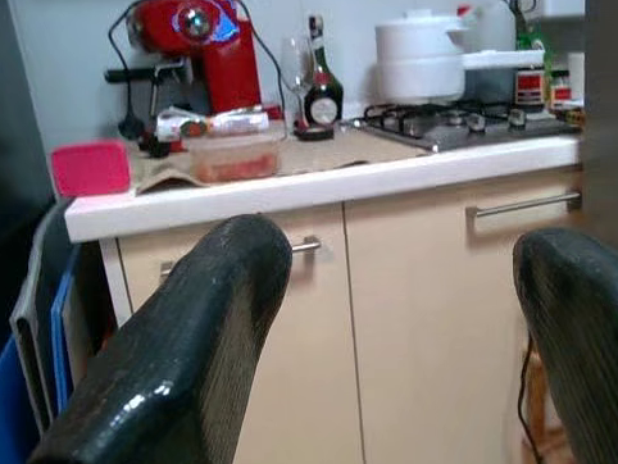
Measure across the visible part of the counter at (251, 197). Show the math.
Actual size: about 72.1 cm
Opposite edges: (66, 222), (577, 155)
Size in the image = sqrt((577 - 66)^2 + (222 - 155)^2) = 515 px
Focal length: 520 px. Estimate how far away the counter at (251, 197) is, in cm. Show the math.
Depth = focal length * actual size / size in the image = 520 * 72.1 / 515 = 72.8 cm
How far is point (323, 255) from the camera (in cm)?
74.2
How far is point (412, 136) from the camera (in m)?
0.885
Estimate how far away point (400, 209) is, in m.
0.757
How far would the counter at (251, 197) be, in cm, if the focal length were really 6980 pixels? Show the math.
Depth = focal length * actual size / size in the image = 6980 * 72.1 / 515 = 977.2 cm
